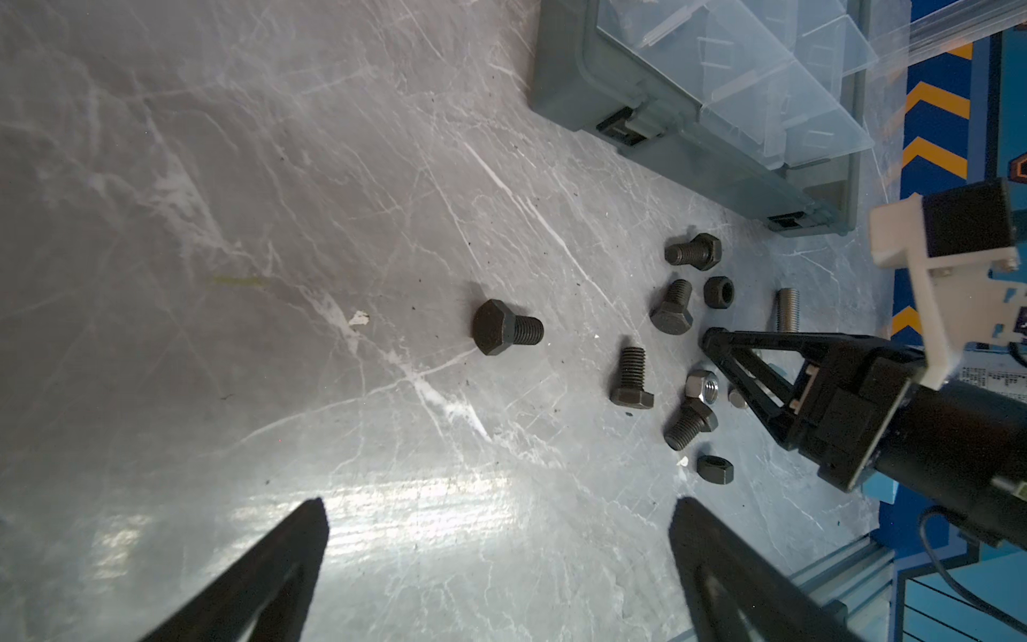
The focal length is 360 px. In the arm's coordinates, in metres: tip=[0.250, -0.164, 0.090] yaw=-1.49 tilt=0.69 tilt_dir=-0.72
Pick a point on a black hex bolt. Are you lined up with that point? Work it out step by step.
Black hex bolt: pixel (500, 328)
Spot straight below the gripper: (406, 435)
Offset right in the picture ≈ 0.035 m
Offset up in the picture ≈ 0.044 m
Picture right, in the arm's axes = (cos(yaw), sin(yaw)) = (cos(-1.49), sin(-1.49)) = (0.081, -0.997)
Picture up, in the arm's axes = (-sin(yaw), cos(yaw)) = (0.997, 0.081)
Move = offset right · picture right + offset up · picture up = 0.035 · (0.081, -0.997) + 0.044 · (0.997, 0.081) = (0.047, -0.031) m
New position = tip + move = (0.250, -0.164) + (0.047, -0.031) = (0.297, -0.195) m
Length of the move = √(0.047² + (-0.031)²) = 0.056 m
Lined up (within 0.02 m)? 0.056 ≥ 0.02, so no
